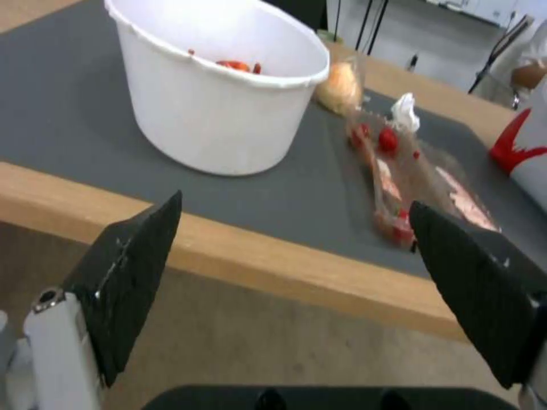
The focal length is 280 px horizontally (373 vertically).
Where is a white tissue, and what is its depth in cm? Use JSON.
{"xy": [407, 113], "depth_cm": 47.1}
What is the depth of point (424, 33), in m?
2.793
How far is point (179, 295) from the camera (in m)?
1.117
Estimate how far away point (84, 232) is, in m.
0.222
